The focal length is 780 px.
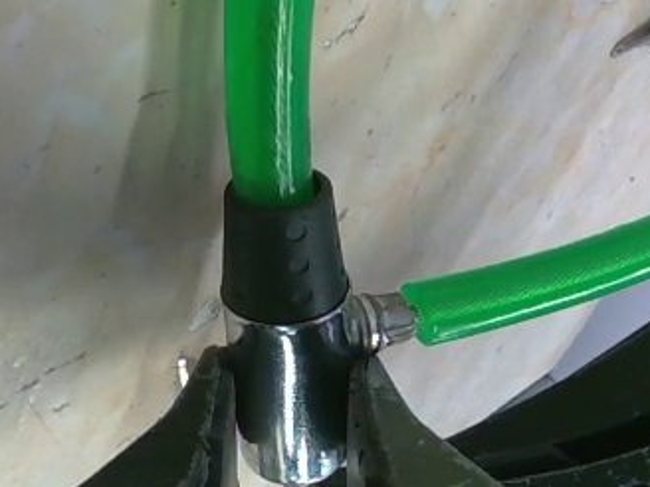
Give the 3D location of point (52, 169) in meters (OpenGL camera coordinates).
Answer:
(-0.038, 0.010, -0.107)

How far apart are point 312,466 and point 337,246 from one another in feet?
0.141

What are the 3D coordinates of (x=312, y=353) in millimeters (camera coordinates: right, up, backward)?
(-2, -18, -126)

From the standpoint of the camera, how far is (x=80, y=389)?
0.469 ft

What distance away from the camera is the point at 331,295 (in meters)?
0.125

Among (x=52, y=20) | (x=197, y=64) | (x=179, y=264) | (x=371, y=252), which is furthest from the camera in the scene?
(x=371, y=252)

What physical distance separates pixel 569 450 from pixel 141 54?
140 mm

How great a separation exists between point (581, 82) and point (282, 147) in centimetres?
19.9

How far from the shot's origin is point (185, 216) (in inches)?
5.43

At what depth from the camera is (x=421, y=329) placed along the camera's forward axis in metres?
0.141

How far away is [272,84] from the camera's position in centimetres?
10.6

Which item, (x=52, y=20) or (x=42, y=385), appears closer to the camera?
(x=52, y=20)

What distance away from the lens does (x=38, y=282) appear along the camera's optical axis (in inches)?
4.63

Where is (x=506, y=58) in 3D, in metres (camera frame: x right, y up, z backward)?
(0.049, 0.050, -0.213)

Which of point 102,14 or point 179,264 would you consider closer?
point 102,14

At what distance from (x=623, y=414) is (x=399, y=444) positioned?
4.58 inches

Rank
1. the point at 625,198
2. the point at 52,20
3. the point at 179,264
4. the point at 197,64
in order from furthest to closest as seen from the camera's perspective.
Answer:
the point at 625,198
the point at 179,264
the point at 197,64
the point at 52,20

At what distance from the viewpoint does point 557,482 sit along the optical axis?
0.178m

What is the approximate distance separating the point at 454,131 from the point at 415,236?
0.123 ft

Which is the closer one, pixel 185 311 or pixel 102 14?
pixel 102 14

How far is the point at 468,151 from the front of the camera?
0.757ft

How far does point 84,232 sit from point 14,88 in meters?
0.030

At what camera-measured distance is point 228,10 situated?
10.3 centimetres
